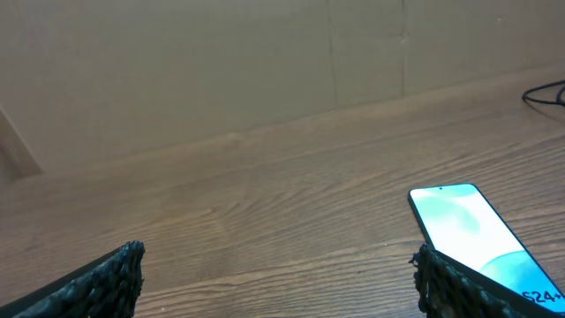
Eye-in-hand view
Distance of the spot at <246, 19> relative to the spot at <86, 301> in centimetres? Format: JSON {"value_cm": 54}
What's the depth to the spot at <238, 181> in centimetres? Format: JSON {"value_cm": 45}
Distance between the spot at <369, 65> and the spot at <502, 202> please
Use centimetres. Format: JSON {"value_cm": 37}
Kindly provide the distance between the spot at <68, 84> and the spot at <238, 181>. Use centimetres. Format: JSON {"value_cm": 40}
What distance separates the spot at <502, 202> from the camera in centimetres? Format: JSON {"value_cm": 31}
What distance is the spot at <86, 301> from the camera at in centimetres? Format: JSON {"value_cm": 7}
